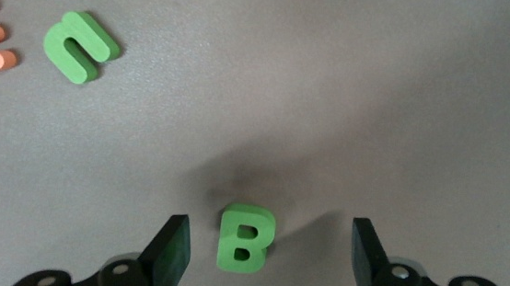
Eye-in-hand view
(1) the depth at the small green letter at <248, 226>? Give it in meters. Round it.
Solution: 0.17
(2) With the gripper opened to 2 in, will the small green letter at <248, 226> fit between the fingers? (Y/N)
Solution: Y
